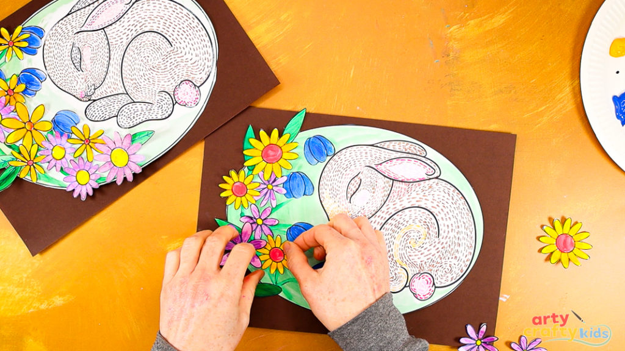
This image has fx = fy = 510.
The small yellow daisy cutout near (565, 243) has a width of 0.052 metres.
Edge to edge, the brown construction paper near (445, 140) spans 0.293 metres.
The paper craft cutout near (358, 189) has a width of 0.244 metres.
